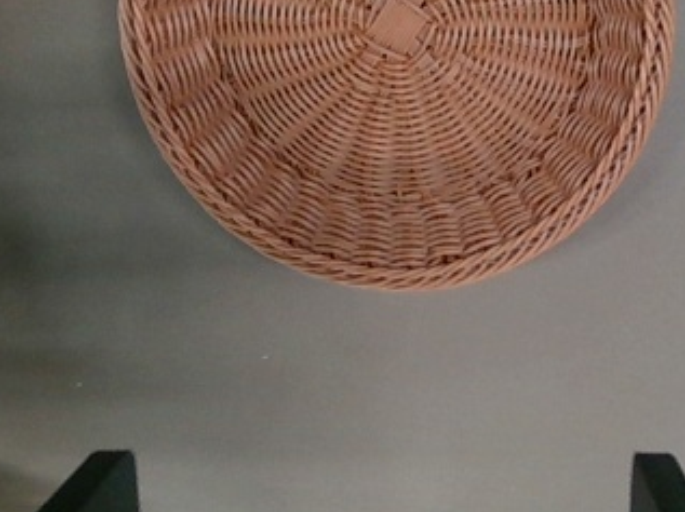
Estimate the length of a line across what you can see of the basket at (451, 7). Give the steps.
Actual size ≈ 28.9 cm
Endpoints: (122, 7), (673, 7)
Size in the image = 673 - 122 = 551 px
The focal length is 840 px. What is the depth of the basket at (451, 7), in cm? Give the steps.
Depth = focal length * actual size / size in the image = 840 * 28.9 / 551 = 44.1 cm
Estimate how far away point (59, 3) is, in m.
0.497
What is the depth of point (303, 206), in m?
0.501
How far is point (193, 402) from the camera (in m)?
0.581
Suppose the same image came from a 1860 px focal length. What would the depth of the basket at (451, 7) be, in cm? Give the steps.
Depth = focal length * actual size / size in the image = 1860 * 28.9 / 551 = 97.6 cm
